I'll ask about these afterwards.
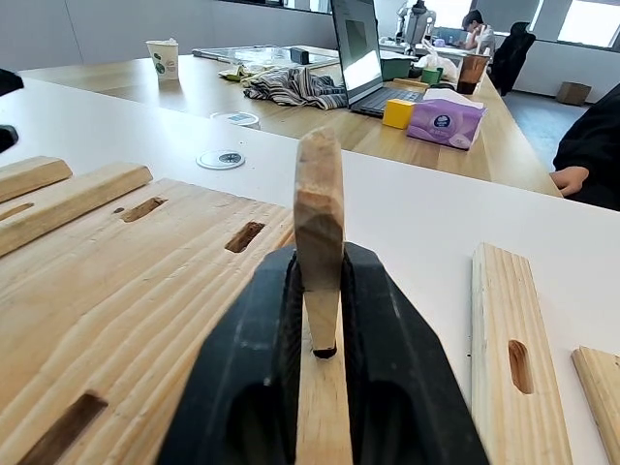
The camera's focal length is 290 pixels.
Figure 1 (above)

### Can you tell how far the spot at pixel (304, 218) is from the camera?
7.6 centimeters.

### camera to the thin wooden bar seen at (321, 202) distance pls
7.5 centimeters.

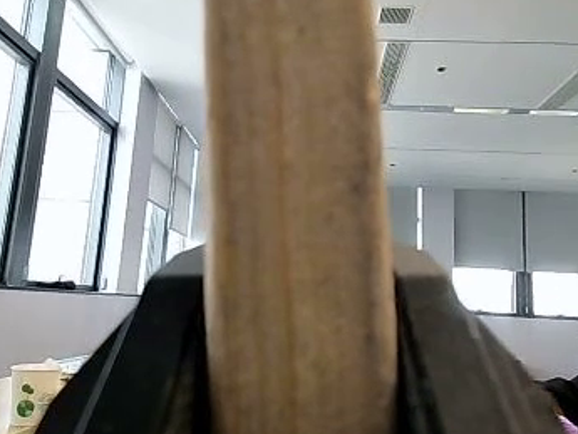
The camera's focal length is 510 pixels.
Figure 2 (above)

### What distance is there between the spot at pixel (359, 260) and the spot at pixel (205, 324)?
2.3 centimeters.

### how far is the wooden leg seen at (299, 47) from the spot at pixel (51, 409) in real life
5.1 centimeters.

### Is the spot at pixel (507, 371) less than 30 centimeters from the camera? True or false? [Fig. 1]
True.

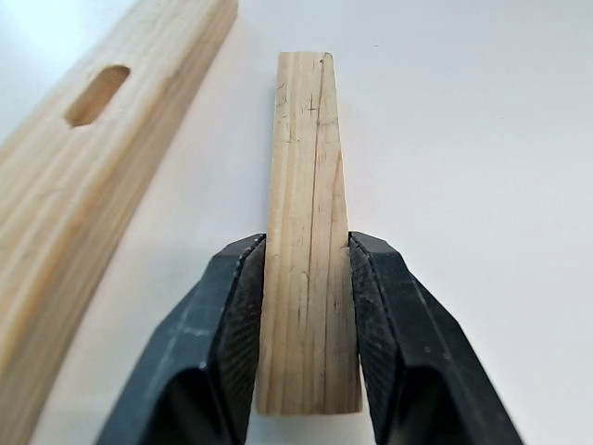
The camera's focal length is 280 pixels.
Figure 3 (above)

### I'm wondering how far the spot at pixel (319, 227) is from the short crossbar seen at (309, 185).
1.7 centimeters.

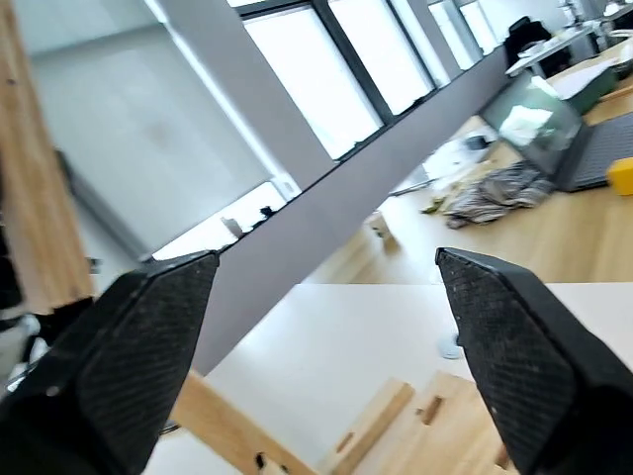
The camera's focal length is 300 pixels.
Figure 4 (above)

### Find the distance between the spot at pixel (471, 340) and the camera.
8.2 centimeters.

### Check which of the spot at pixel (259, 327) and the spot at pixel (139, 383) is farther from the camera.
The spot at pixel (259, 327).

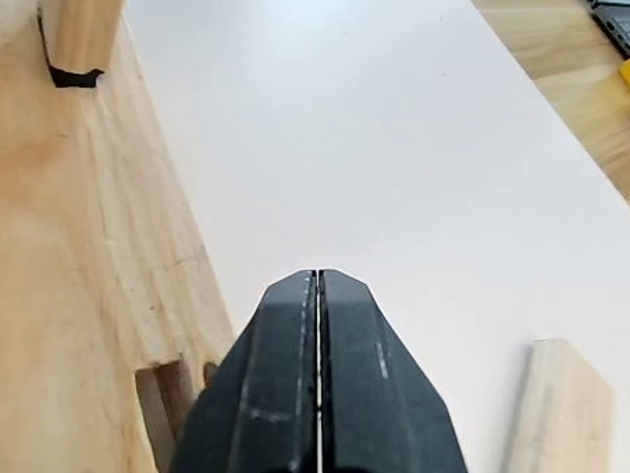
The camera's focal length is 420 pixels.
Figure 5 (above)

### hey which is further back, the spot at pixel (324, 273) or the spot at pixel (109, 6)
The spot at pixel (109, 6).

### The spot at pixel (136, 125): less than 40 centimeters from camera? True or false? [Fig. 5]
True.

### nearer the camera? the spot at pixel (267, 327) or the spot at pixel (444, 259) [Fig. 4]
The spot at pixel (444, 259).

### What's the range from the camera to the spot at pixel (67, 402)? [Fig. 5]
12.2 centimeters.

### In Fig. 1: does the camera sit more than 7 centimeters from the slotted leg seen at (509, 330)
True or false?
True.

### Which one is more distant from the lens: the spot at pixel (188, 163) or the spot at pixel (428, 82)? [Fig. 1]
The spot at pixel (428, 82).

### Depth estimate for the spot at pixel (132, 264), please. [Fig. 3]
10.0 centimeters.

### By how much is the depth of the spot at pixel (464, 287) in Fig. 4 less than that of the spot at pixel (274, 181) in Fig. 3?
2.2 centimeters.

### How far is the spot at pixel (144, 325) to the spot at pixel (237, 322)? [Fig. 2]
1.3 centimeters.

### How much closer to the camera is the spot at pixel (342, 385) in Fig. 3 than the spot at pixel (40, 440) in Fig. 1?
2.2 centimeters.

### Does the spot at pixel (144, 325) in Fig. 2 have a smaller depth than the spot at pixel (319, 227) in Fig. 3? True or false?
True.

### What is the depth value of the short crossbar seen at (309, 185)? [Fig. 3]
10.4 centimeters.

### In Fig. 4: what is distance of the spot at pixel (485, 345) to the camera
7.5 centimeters.

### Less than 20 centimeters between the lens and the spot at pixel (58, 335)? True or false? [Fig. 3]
True.

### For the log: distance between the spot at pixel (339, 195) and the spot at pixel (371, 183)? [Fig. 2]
0.4 centimeters.

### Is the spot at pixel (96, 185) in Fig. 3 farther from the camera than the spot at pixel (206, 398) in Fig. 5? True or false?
True.

